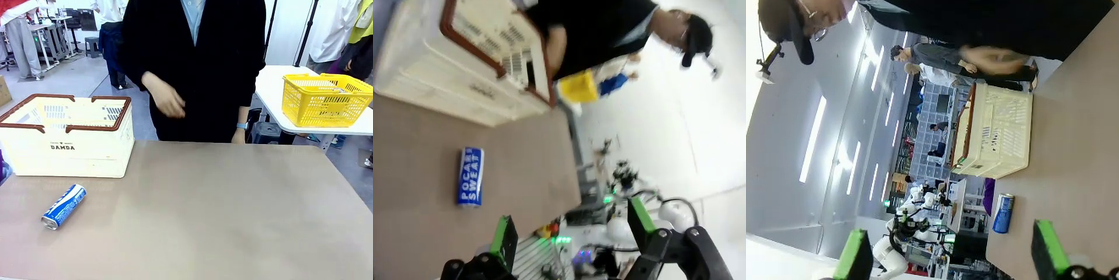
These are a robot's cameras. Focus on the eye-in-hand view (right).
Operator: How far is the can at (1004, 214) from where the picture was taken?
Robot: 0.95 m
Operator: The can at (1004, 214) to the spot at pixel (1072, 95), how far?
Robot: 0.46 m
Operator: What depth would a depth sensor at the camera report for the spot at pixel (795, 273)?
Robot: 1.70 m
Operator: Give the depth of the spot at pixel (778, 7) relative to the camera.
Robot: 0.61 m
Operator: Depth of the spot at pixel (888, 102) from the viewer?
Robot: 5.39 m
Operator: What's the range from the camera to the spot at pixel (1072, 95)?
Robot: 0.64 m
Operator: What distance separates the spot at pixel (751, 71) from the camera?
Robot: 2.03 m
